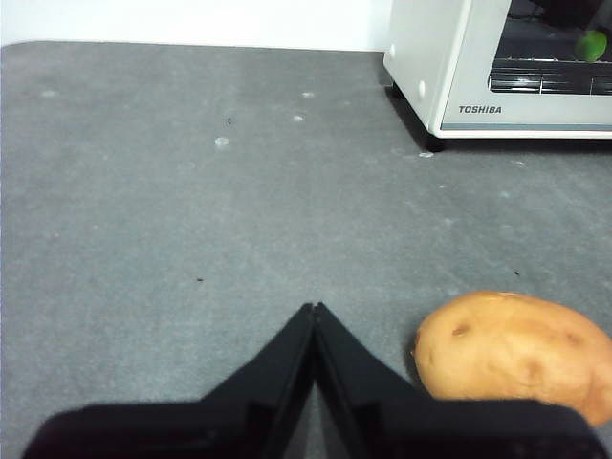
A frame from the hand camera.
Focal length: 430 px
**Is the gripper lined up with the brown potato to within 50 millimeters?
A) No
B) Yes**
A

**How far to go forward till I'm level with the brown potato?
A) 118 millimeters
B) 57 millimeters**
B

